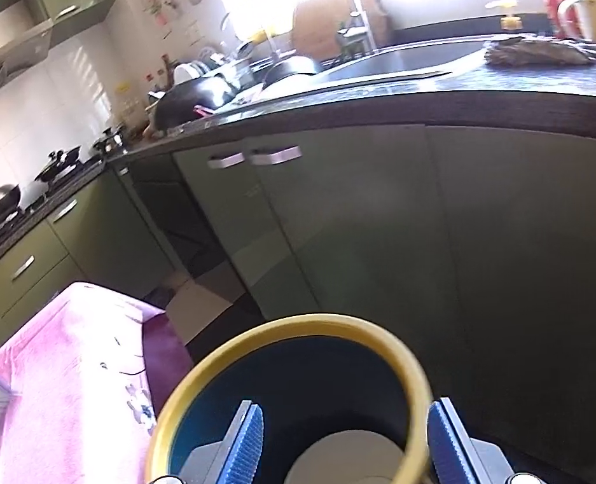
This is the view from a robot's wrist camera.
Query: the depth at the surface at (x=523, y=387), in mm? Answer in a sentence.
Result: The surface at (x=523, y=387) is at a depth of 523 millimeters.
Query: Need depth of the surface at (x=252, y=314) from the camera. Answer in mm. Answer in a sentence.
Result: From the lens, the surface at (x=252, y=314) is about 1482 millimeters away.
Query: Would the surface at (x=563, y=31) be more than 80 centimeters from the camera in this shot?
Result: Nope
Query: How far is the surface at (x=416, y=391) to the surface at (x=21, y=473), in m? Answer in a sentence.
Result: The actual distance between the surface at (x=416, y=391) and the surface at (x=21, y=473) is close to 0.365 meters.
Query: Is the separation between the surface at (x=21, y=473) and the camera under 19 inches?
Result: Yep
